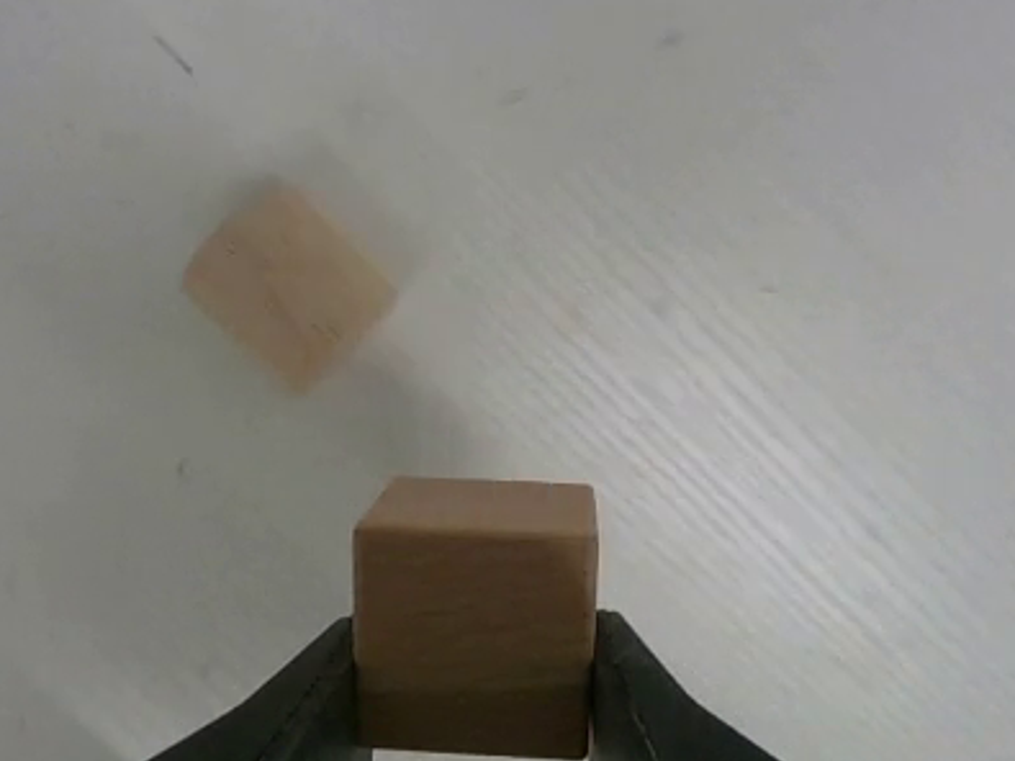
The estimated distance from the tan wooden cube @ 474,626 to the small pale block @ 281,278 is 7.8 cm.
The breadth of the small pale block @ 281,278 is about 2.9 cm.
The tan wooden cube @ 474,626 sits 13.0 cm from the camera.
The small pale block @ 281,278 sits 17.4 cm from the camera.
